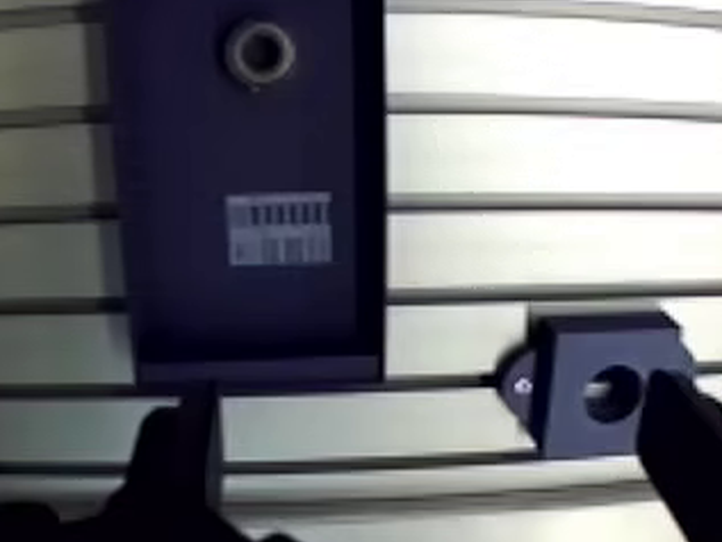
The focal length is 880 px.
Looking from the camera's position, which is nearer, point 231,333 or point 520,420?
point 231,333

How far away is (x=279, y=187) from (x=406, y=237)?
7.1 cm

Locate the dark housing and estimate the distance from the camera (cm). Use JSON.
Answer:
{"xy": [565, 349], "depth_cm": 44.6}

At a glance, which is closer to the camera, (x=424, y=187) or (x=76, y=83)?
(x=76, y=83)

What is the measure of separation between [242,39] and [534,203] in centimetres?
17.2

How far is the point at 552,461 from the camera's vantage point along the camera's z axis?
469mm

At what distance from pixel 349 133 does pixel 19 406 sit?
0.23m

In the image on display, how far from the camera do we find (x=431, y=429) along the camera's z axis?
48.2 centimetres

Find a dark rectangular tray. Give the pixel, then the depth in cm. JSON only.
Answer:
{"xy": [231, 158], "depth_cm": 41.6}

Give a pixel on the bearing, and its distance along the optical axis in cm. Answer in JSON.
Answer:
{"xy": [267, 53], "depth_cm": 40.0}

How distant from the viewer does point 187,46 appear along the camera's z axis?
1.303ft

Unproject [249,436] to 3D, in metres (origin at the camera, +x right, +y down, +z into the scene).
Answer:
(-0.061, 0.091, 0.472)

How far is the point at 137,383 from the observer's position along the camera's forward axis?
1.385 ft

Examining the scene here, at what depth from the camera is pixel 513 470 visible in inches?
19.62

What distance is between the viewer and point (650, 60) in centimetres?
42.8

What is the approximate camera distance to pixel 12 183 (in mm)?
415

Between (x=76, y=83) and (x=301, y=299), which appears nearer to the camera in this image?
(x=76, y=83)

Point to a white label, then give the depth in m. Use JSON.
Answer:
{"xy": [281, 228], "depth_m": 0.429}

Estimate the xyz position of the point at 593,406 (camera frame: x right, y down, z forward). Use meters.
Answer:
(0.131, 0.075, 0.474)

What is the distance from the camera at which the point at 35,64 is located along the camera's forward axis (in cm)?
39.8
